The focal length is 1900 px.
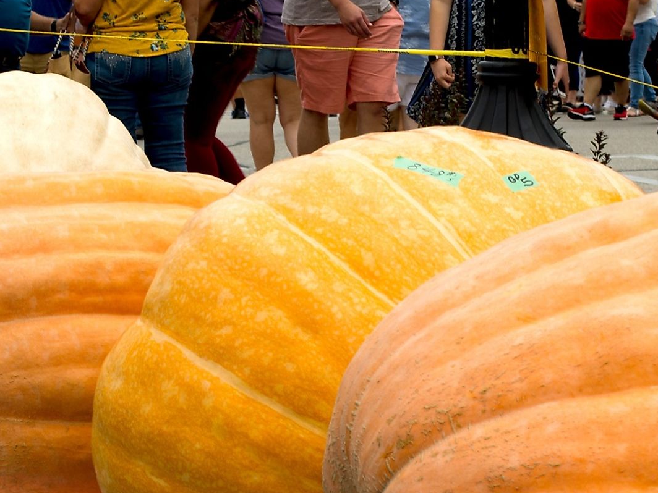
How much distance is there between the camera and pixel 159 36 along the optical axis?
31.4 feet

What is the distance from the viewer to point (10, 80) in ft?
20.2

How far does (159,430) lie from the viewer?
4044 mm

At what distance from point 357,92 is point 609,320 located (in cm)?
689

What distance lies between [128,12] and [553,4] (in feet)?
7.26

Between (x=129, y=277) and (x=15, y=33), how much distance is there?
4857 mm

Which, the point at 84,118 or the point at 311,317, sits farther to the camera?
the point at 84,118

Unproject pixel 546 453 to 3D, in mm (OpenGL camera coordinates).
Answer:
(330, -314, -2869)

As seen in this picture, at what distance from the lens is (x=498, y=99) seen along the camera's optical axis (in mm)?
6188

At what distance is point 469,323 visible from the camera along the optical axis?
3.17m

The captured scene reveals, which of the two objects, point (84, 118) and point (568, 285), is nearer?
point (568, 285)

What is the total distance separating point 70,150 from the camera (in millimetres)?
5972

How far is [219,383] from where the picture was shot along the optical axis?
3.96 meters

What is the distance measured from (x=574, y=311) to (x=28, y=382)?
6.99ft

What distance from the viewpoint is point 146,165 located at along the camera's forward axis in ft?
18.6

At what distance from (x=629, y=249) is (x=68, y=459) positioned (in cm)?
220

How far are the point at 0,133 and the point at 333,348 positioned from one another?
7.75 ft

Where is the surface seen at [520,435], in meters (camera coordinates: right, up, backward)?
(0.29, -0.29, -2.91)

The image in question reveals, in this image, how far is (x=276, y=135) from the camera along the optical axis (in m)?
20.9

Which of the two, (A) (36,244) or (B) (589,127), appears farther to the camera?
(B) (589,127)

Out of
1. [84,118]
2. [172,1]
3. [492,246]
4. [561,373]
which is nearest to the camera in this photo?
[561,373]

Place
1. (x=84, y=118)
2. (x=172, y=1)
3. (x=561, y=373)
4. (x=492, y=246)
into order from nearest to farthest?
1. (x=561, y=373)
2. (x=492, y=246)
3. (x=84, y=118)
4. (x=172, y=1)

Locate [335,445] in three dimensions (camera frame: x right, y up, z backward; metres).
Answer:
(0.01, -0.36, -3.42)
